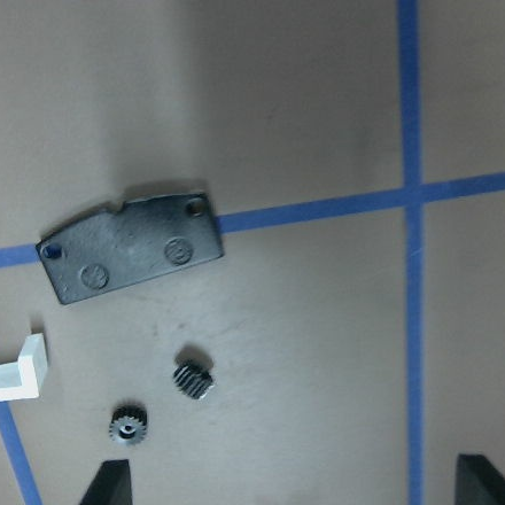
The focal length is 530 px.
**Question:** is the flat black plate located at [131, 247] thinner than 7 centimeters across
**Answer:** yes

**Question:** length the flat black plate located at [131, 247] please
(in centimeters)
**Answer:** around 9.3 centimeters

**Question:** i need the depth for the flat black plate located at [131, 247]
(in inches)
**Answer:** around 10.7 inches

